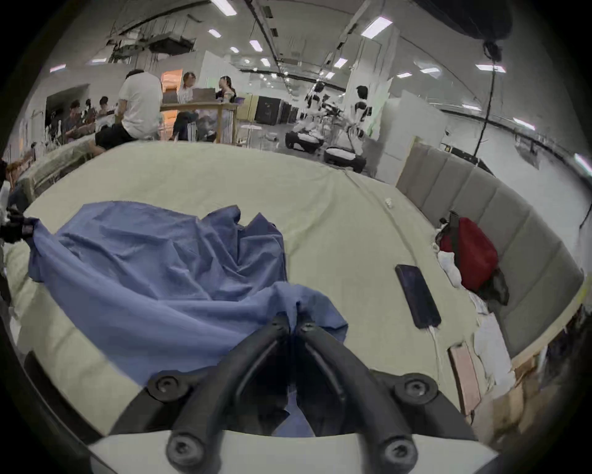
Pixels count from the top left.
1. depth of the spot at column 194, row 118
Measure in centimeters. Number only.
193.8
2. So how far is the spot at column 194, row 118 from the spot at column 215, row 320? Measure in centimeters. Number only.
295.1
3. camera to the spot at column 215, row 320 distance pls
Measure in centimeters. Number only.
15.6
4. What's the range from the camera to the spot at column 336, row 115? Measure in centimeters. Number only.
239.5
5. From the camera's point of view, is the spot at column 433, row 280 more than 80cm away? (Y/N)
N.
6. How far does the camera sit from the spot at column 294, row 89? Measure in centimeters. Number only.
562.9
